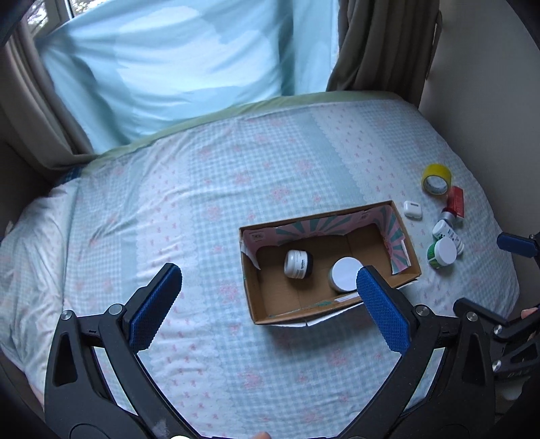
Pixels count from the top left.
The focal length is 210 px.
* **closer: pixel [327, 286] or pixel [190, 89]:** pixel [327, 286]
* **closer: the green-sided tub seen at [442, 252] or the pale blue checked quilt seen at [202, 189]:** the green-sided tub
* **closer: pixel [244, 345] or the white earbud case seen at [412, 209]:** pixel [244, 345]
* **closer: the round white-lidded tub seen at [344, 277] or pixel [314, 160]:** the round white-lidded tub seen at [344, 277]
